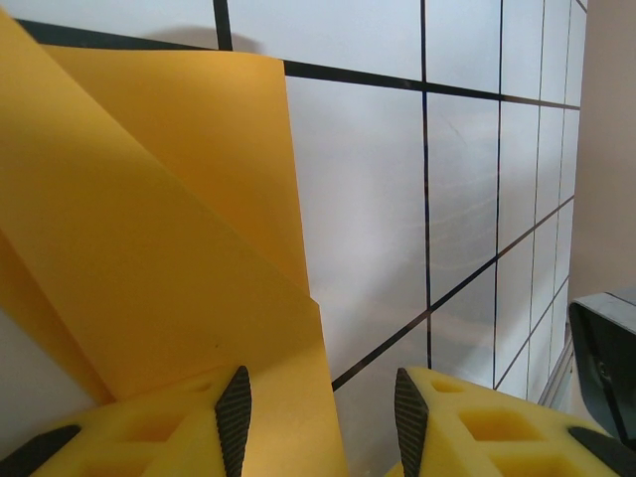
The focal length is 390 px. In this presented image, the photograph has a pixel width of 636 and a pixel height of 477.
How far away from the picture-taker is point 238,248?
91 mm

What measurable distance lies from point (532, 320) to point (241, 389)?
1.121ft

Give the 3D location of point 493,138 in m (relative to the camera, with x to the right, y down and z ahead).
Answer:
(0.105, -0.061, 0.232)

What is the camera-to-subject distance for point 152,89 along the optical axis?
7.4 centimetres

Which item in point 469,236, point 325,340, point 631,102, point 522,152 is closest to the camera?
point 325,340

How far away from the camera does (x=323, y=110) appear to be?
117mm

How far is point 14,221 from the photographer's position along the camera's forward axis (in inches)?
2.39

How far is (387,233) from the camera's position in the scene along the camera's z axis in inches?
5.93

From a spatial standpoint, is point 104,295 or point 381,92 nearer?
point 104,295

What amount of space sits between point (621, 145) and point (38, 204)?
608 mm

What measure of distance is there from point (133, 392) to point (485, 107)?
21.8 centimetres

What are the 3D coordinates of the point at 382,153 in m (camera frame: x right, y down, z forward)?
(0.024, -0.032, 0.143)

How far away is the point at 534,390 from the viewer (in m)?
0.389

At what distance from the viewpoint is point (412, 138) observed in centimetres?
15.9

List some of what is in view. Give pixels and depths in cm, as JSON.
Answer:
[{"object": "smooth table", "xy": [467, 149], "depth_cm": 20.3}]

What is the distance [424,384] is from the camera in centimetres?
7.9

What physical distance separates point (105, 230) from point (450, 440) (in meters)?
0.067

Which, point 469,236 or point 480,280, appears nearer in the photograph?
point 469,236
